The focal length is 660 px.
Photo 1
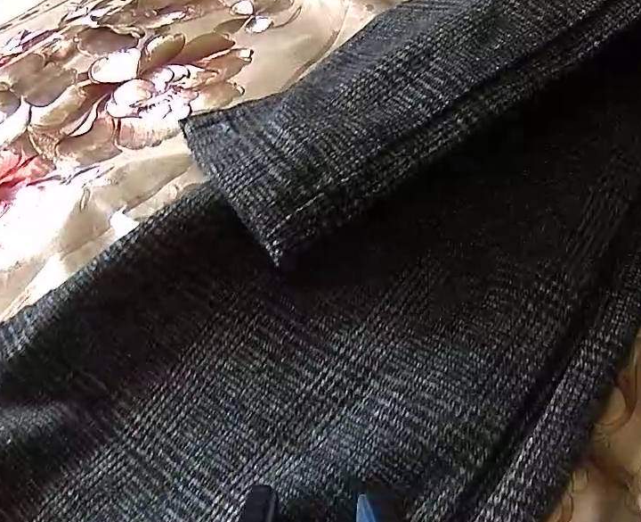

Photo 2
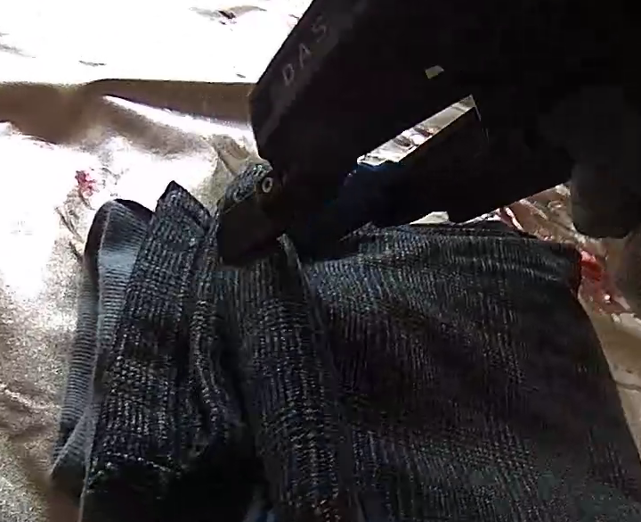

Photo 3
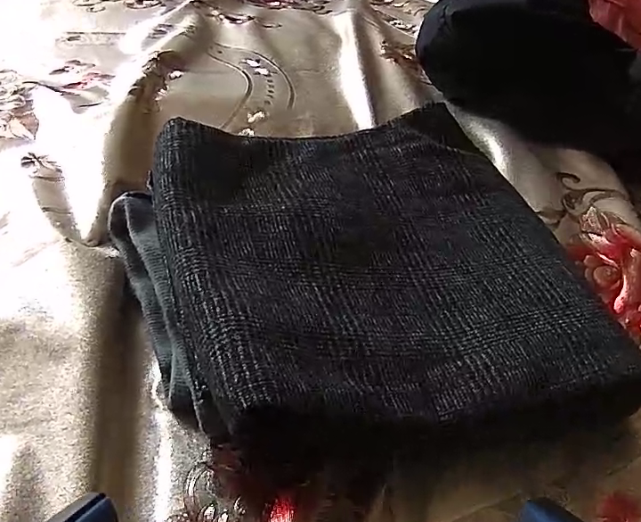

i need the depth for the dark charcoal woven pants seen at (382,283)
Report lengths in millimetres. 307 mm
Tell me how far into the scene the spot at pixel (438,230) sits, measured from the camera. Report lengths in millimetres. 352 mm
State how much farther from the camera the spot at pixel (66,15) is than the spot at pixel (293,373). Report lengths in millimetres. 355 mm
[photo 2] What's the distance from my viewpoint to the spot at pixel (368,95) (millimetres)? 143 mm
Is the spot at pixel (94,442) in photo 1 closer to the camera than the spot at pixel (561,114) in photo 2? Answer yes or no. no
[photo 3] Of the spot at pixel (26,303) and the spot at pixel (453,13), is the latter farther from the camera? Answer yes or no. yes
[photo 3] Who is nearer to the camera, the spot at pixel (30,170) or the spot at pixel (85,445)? the spot at pixel (85,445)
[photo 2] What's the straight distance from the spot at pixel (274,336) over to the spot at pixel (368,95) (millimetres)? 61 mm
